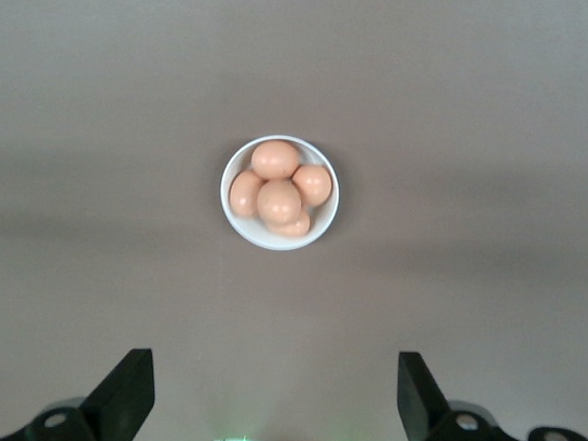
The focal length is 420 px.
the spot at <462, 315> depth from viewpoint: 50.9 cm
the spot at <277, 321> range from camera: 53.1 cm
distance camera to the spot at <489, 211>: 46.0 cm
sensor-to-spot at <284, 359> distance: 55.1 cm
